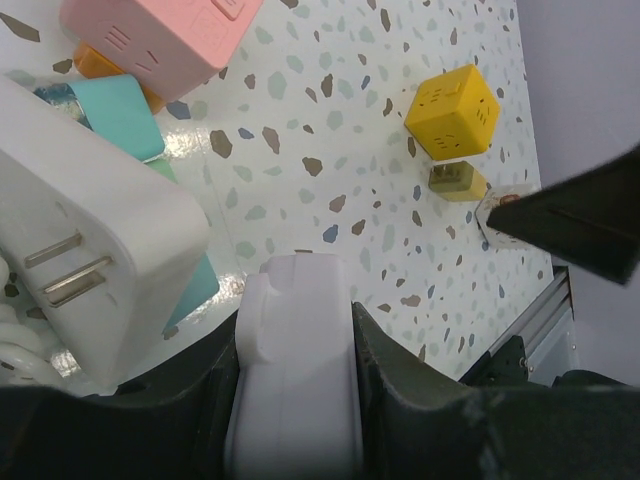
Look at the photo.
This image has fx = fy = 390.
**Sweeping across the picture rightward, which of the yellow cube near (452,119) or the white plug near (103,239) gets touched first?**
the white plug

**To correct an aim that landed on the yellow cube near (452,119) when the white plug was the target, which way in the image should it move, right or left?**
left

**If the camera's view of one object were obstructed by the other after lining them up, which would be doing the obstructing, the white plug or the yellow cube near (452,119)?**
the white plug

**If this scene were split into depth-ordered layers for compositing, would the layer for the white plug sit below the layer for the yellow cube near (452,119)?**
no

